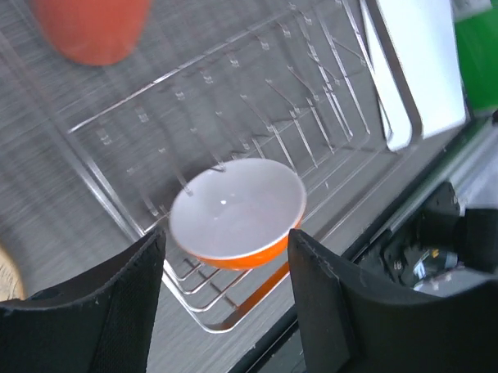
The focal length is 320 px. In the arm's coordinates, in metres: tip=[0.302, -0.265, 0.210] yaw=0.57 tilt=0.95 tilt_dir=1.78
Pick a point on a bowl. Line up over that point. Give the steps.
Bowl: pixel (237, 217)
Spot straight below the gripper: (145, 207)
Offset right in the picture ≈ 0.063 m
Offset up in the picture ≈ -0.007 m
Picture right, in the arm's axes = (cos(yaw), sin(yaw)) = (cos(0.57), sin(0.57)) = (0.842, 0.540)
Picture up, in the arm's axes = (-sin(yaw), cos(yaw)) = (-0.540, 0.842)
Move = offset right * picture right + offset up * picture up = 0.063 * (0.842, 0.540) + (-0.007) * (-0.540, 0.842) = (0.057, 0.028) m
Goal = tip + move = (0.302, -0.265) + (0.057, 0.028) = (0.359, -0.237) m
Distance to move = sqrt(0.057^2 + 0.028^2) = 0.064 m
Lined up already (within 0.02 m)? 0.064 >= 0.02, so no
